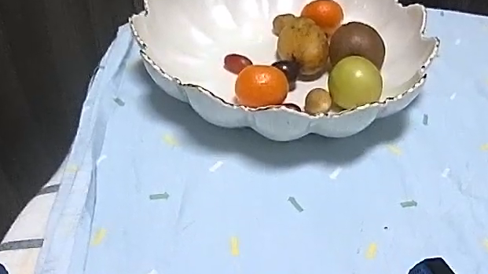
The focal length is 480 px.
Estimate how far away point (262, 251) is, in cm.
32.4
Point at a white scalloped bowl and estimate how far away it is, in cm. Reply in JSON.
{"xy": [189, 24], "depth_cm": 50.1}
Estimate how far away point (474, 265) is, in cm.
29.9
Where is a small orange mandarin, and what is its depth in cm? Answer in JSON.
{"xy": [259, 85], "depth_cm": 39.8}
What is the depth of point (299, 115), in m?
0.332
